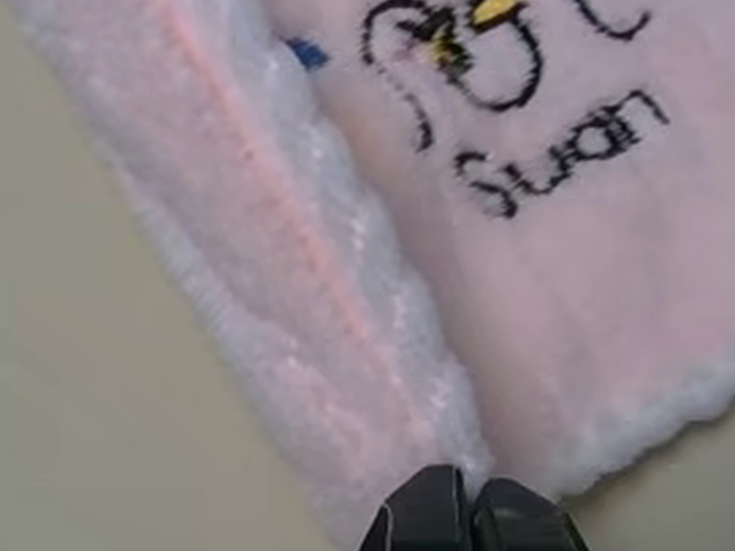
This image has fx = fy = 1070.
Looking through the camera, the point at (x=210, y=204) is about 6.1 in away.
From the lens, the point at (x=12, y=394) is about 6.9 in away.
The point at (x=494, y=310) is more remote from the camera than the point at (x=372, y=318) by 1.2 in.
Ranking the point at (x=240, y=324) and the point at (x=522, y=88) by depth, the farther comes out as the point at (x=522, y=88).
